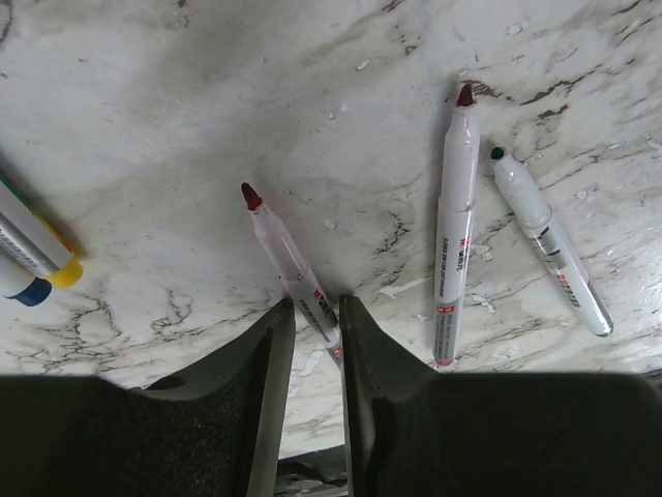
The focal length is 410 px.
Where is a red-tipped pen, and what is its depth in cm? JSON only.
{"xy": [288, 260], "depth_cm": 12.2}
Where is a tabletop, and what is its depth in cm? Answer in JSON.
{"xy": [156, 104], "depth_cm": 8.5}
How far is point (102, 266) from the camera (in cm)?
12.2
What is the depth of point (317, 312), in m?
0.142
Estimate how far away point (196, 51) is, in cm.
7.8
